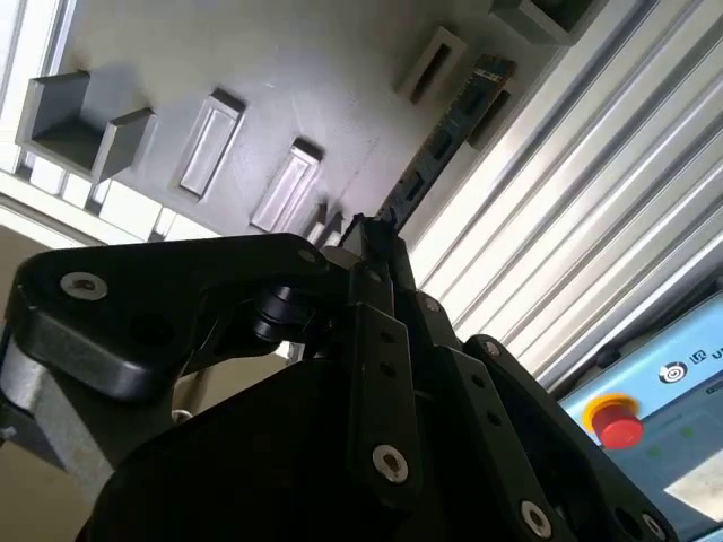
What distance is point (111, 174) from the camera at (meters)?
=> 0.224
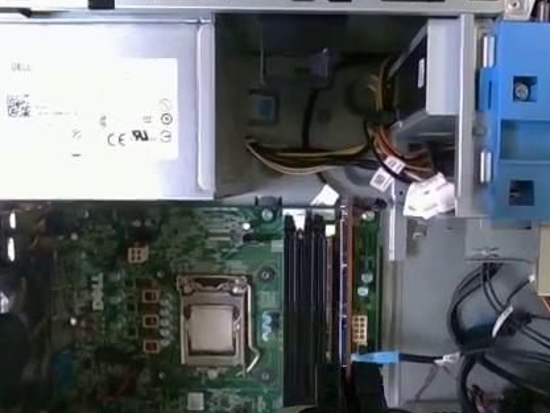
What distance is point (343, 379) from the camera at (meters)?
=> 0.151
